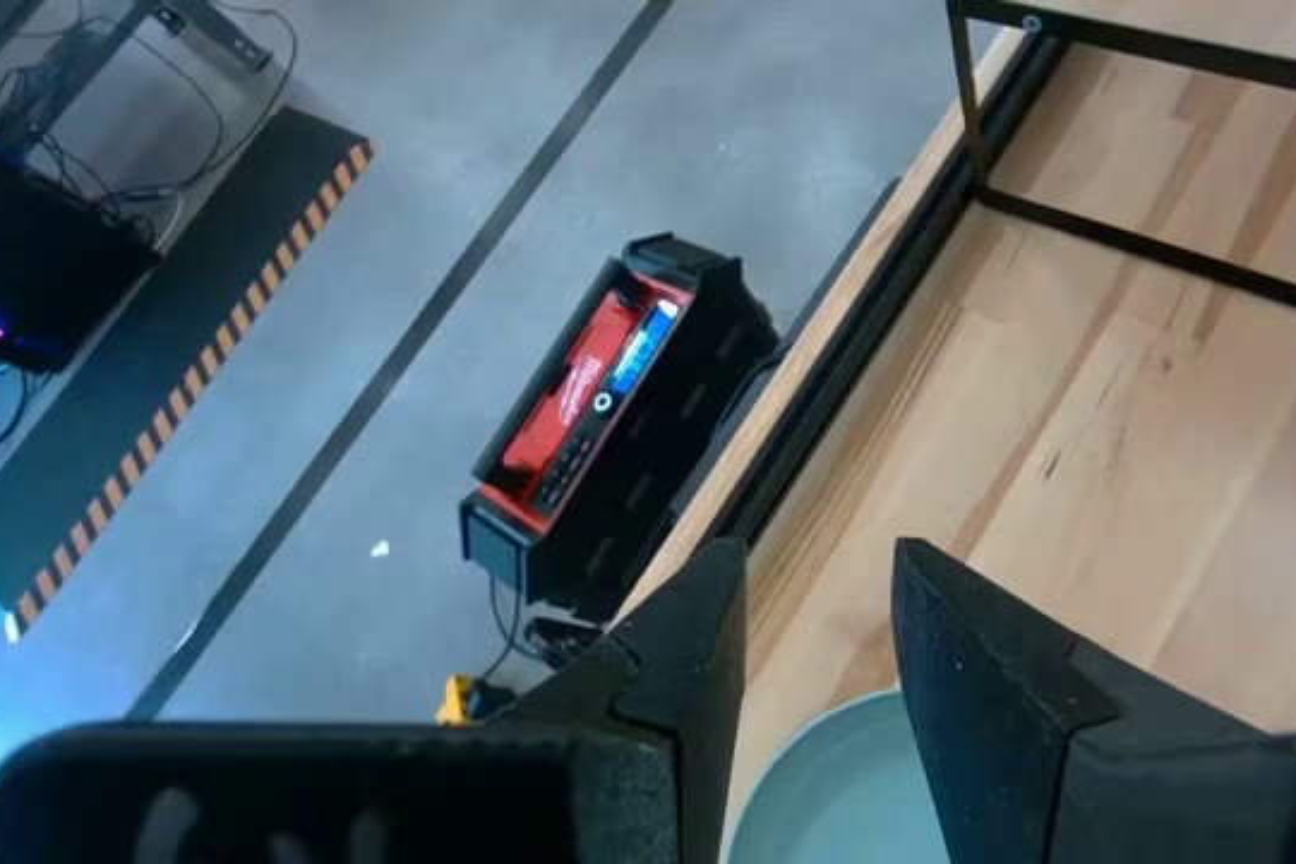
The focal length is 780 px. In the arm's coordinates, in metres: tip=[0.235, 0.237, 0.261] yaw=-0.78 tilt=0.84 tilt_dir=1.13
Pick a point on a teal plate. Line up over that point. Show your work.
Teal plate: pixel (841, 807)
Spot straight below the gripper: (999, 719)
Error right in the image ~ -0.074 m
Error up in the image ~ -0.035 m
Image right, in the arm's axes = (cos(yaw), sin(yaw)) = (cos(-0.78), sin(-0.78)) = (0.711, -0.703)
Image up, in the arm's axes = (-sin(yaw), cos(yaw)) = (0.703, 0.711)
Move = error right * image right + error up * image up = -0.074 * (0.711, -0.703) + (-0.035) * (0.703, 0.711) = (-0.077, 0.027) m
Goal = tip + move = (0.235, 0.237) + (-0.077, 0.027) = (0.158, 0.264) m
Length of the move = sqrt((-0.077)**2 + 0.027**2) = 0.082 m
Lined up to begin with (within 0.02 m)? 0.082 >= 0.02, so no
